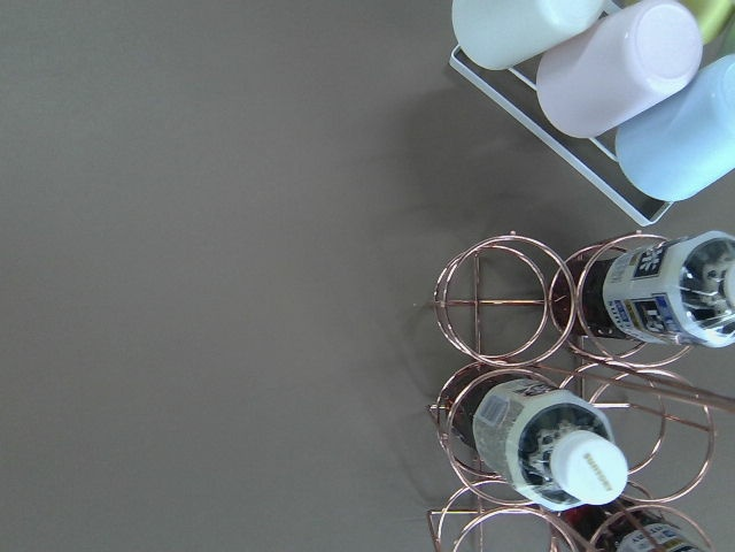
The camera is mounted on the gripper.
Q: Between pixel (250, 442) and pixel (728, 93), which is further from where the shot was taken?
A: Pixel (250, 442)
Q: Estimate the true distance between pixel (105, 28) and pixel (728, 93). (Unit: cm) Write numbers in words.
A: Forty-nine centimetres
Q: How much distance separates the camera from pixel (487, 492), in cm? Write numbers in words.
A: Forty-five centimetres
